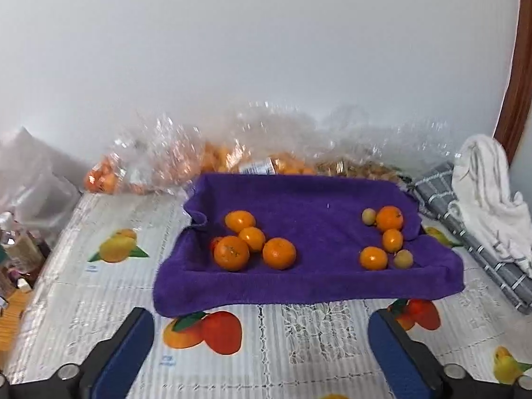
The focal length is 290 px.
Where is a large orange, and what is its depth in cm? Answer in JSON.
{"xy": [230, 253], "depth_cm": 32.5}
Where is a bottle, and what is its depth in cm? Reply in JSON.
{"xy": [23, 253], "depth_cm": 38.0}
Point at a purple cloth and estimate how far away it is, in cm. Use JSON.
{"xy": [314, 212], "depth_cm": 43.8}
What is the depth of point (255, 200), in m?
0.451
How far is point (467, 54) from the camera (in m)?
0.429
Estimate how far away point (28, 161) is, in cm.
39.5
